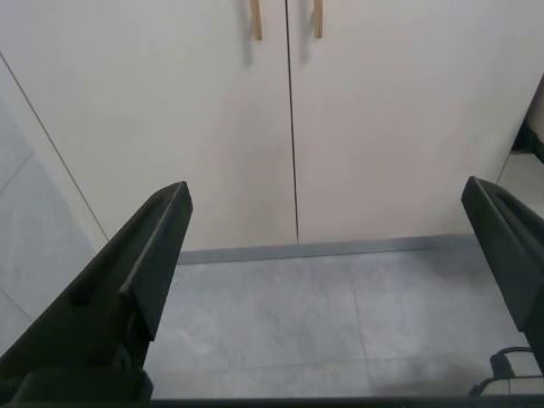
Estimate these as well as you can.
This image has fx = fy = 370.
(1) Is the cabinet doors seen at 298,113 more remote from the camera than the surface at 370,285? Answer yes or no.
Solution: No
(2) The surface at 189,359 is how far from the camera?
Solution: Roughly 79 cm
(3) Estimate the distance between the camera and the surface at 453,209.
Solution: Roughly 77 cm
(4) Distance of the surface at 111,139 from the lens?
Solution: Roughly 64 cm
